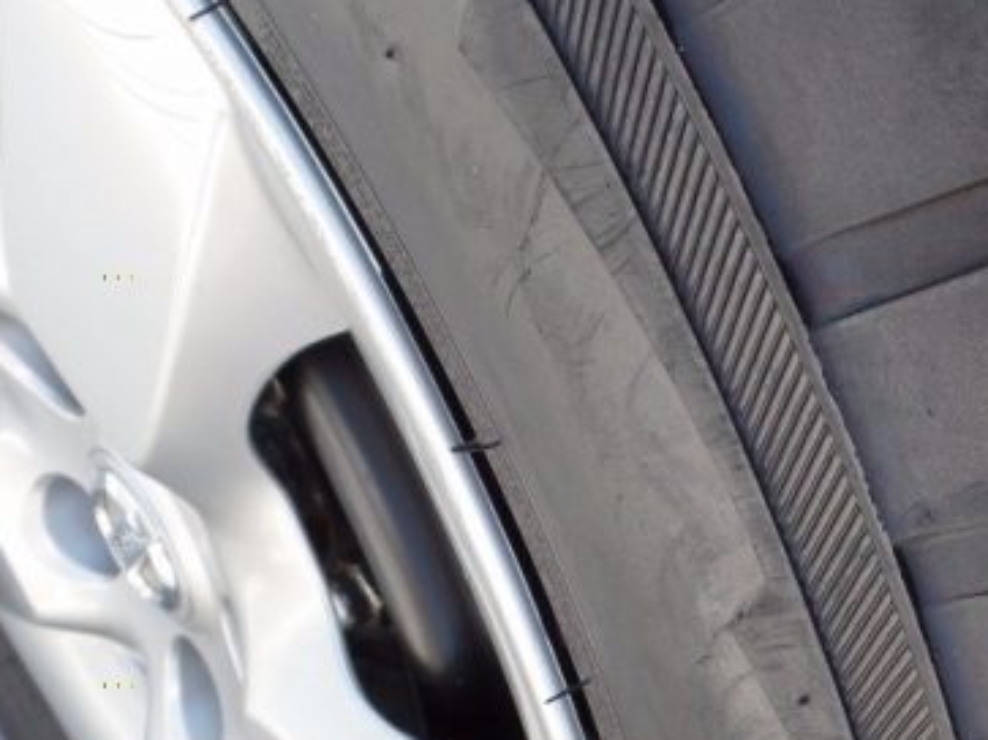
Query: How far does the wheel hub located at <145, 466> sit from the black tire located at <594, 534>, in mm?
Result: ~154 millimetres
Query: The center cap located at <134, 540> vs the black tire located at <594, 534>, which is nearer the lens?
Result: It looks like the black tire is nearer.
